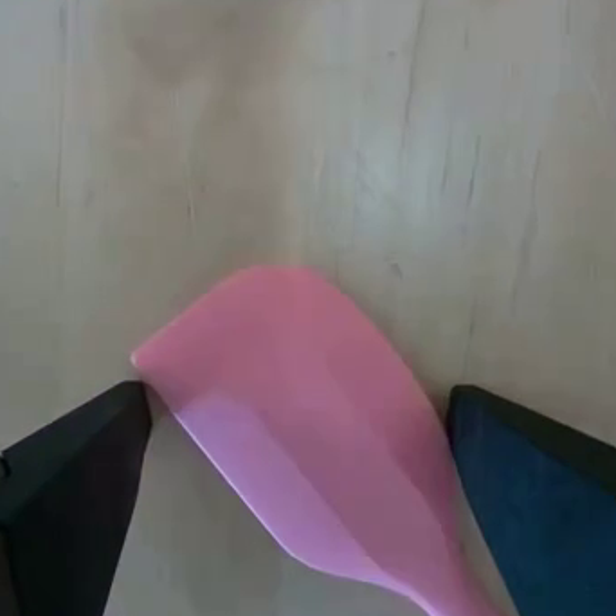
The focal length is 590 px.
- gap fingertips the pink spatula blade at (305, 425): 0.9 cm.
